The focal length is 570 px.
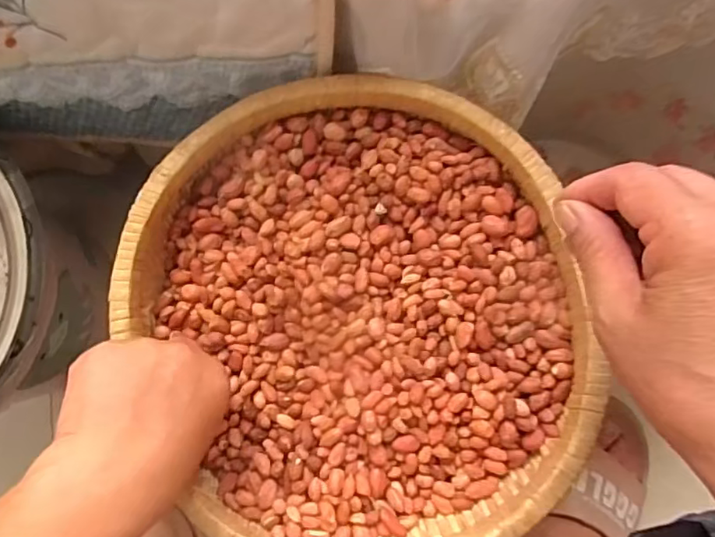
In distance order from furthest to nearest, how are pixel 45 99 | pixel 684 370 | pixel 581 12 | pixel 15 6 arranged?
pixel 45 99
pixel 581 12
pixel 15 6
pixel 684 370

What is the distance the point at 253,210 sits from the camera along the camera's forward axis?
36.8 centimetres

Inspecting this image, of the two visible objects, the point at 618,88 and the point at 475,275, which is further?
the point at 618,88

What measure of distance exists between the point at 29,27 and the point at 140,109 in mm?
113

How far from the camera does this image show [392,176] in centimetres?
36.7

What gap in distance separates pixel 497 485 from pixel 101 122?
392mm

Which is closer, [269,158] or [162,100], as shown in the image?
[269,158]

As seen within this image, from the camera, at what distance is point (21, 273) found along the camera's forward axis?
0.373m

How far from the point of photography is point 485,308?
35.9 cm

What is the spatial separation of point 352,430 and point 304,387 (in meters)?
0.042

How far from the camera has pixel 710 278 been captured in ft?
0.666

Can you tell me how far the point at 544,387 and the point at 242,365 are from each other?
0.615ft

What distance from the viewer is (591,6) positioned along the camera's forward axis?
0.347m

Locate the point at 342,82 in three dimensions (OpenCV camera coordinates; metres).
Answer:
(-0.010, -0.116, 0.360)

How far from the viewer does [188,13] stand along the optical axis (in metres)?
0.317

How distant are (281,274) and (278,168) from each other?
6.9cm

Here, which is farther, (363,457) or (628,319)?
(363,457)

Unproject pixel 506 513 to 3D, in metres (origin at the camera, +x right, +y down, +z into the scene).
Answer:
(0.081, 0.134, 0.313)

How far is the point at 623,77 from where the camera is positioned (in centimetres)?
57.4

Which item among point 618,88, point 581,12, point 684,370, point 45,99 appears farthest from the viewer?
point 618,88

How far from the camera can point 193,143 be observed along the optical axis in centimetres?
35.0

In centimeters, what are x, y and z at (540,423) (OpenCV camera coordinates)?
(11.1, 9.5, 35.4)

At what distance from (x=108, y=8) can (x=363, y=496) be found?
317 mm
